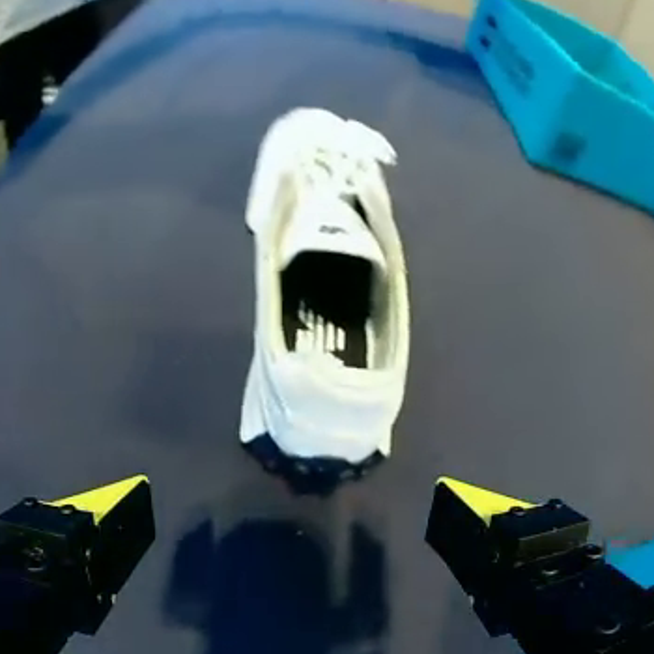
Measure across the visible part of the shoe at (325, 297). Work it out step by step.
Physical span ≈ 7.4 cm
Opposite edges: (257, 295), (408, 300)
Span in pixels = √((408 - 257)² + (300 - 295)²) = 151 px
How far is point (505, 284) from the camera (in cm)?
29.7
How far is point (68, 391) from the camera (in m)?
0.25
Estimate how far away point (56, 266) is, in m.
0.29
